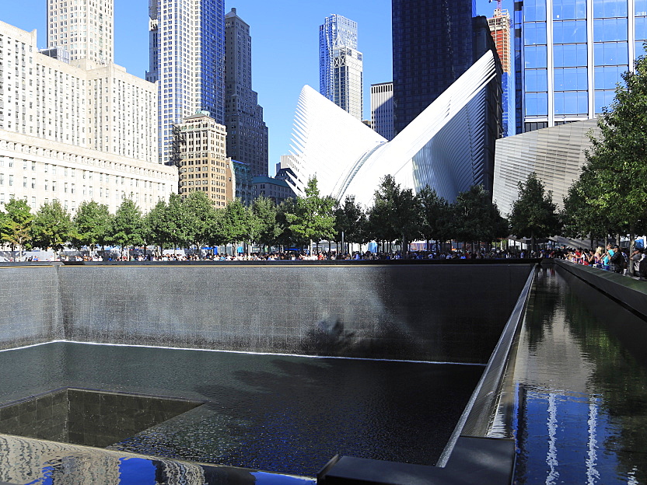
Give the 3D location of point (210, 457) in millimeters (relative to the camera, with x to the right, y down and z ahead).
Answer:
(-2325, 4418, 11993)

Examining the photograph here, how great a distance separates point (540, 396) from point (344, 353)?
18.2 metres

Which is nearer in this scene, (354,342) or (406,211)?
(354,342)

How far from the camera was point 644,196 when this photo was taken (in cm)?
2001

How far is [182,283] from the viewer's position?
24.8 metres

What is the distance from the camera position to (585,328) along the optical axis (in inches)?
297

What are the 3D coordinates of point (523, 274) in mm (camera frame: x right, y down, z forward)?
(6899, 1113, 20335)

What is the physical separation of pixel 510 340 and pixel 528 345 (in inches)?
27.5

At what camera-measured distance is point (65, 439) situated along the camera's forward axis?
51.0 ft

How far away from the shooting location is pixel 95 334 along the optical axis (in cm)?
2637

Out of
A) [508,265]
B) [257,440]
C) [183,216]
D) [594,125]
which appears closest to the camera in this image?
[257,440]

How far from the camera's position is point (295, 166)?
67440 millimetres

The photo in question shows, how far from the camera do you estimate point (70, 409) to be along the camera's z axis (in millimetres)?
17470

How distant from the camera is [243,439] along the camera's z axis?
13026 mm

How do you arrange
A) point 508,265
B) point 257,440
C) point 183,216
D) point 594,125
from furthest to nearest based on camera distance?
point 183,216, point 594,125, point 508,265, point 257,440

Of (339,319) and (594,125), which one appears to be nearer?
(339,319)

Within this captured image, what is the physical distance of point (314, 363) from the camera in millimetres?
21006

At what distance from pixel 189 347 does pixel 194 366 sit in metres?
3.21

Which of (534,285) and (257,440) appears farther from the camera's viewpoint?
(534,285)

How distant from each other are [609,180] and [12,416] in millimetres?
22919

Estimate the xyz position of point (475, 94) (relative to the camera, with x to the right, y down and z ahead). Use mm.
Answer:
(16214, -15804, 62969)

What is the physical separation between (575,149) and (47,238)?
2053 inches

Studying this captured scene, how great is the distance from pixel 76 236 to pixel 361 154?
113 ft
